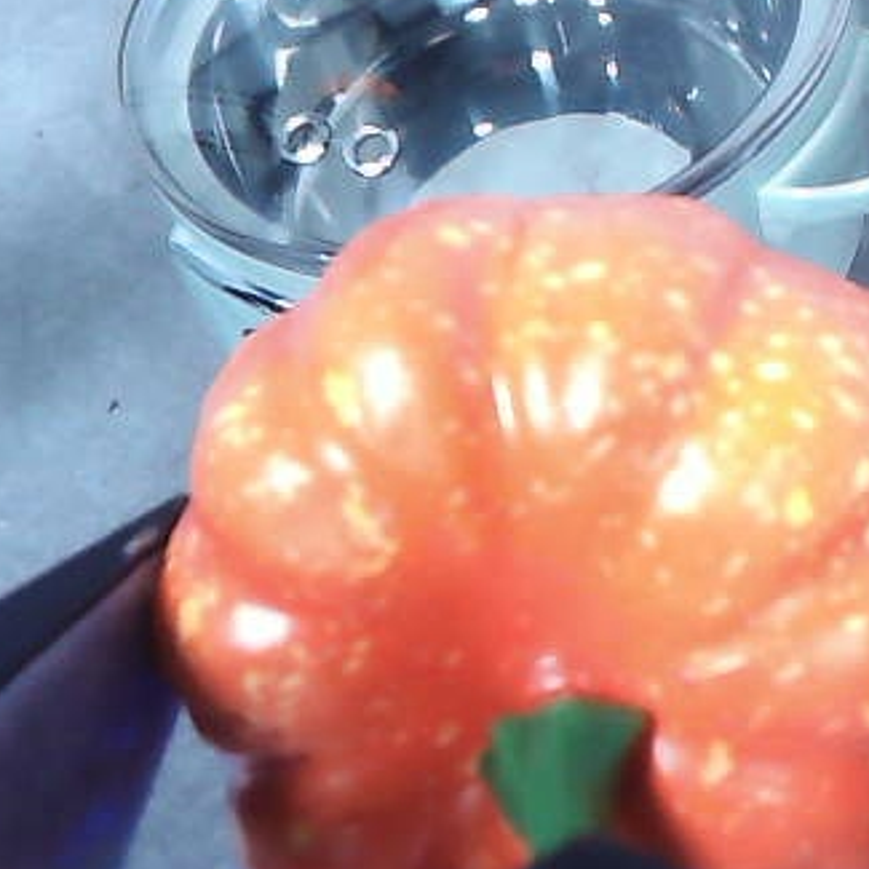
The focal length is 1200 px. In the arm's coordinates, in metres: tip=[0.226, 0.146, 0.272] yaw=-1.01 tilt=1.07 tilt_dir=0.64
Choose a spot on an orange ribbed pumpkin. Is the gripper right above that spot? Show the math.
Orange ribbed pumpkin: at (584, 544)
Going straight down, the gripper lands at: (576, 528)
Gap right in the picture ≈ 0.006 m
Gap up in the picture ≈ -0.023 m
Picture right, in the arm's axes = (cos(yaw), sin(yaw)) = (cos(-1.01), sin(-1.01)) = (0.532, -0.847)
Picture up, in the arm's axes = (-sin(yaw), cos(yaw)) = (0.847, 0.532)
Move = gap right · picture right + gap up · picture up = 0.006 · (0.532, -0.847) + (-0.023) · (0.847, 0.532) = (-0.016, -0.017) m
Goal = tip + move = (0.226, 0.146) + (-0.016, -0.017) = (0.210, 0.129) m
Length of the move = √((-0.016)² + (-0.017)²) = 0.023 m
Lined up (within 0.02 m)? 0.023 ≥ 0.02, so no
